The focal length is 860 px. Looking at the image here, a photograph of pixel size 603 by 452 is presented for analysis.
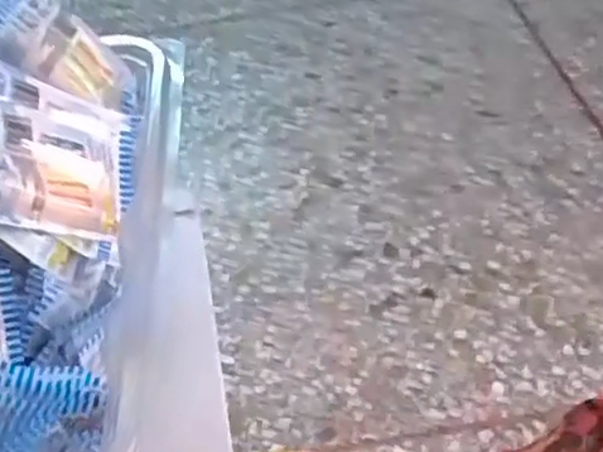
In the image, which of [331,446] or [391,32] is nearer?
[331,446]

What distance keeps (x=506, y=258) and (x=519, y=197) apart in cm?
17.8

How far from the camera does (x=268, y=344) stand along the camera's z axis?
137.8 centimetres

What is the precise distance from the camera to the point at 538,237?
60.97 inches

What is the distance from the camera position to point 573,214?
1.587 meters

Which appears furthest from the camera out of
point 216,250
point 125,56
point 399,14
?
point 399,14

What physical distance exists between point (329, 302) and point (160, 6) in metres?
1.088

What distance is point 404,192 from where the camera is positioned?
167.4cm

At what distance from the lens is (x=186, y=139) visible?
1.791 meters

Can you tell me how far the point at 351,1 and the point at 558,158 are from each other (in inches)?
32.09

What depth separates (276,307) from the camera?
145.2 cm

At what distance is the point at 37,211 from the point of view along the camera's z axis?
16.18 inches

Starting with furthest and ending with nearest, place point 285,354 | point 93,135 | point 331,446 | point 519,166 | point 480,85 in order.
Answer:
1. point 480,85
2. point 519,166
3. point 285,354
4. point 331,446
5. point 93,135

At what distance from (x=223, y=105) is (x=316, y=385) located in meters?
0.805

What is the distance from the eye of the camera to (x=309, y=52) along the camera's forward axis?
82.11 inches

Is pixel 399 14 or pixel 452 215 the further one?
pixel 399 14

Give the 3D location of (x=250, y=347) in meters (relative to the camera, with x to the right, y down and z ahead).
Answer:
(-0.082, 0.196, 1.366)

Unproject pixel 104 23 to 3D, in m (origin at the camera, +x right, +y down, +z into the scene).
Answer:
(-0.488, -0.499, 2.115)

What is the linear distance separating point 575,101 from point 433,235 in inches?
20.69

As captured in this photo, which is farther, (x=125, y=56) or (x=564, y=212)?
(x=564, y=212)

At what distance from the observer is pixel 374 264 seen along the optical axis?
1513 mm

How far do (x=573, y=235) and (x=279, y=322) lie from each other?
1.808 ft

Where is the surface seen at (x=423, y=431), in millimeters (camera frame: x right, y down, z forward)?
(176, 297, 1240)
